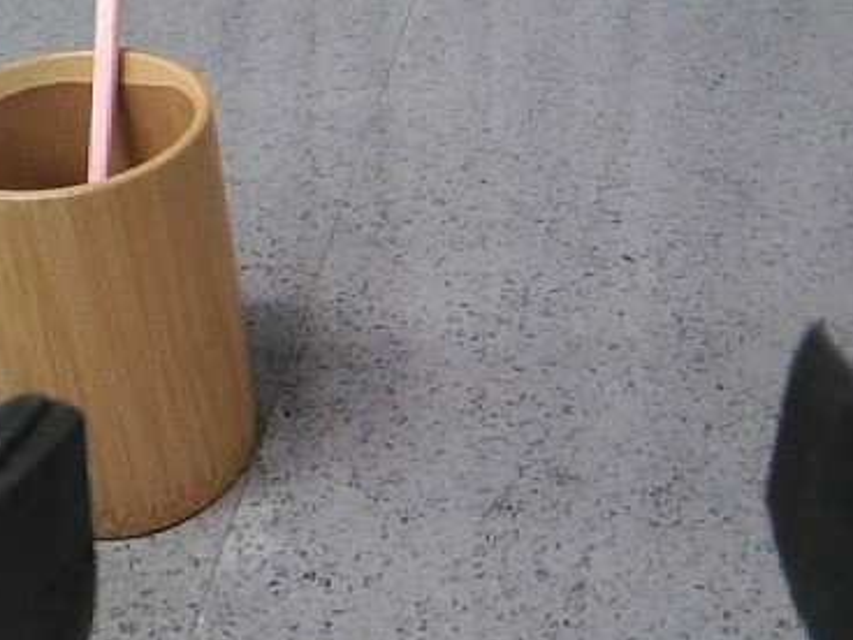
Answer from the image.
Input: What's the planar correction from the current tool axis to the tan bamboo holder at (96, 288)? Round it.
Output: Left 9 cm, down 7 cm
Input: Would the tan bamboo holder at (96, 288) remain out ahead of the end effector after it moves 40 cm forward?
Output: No
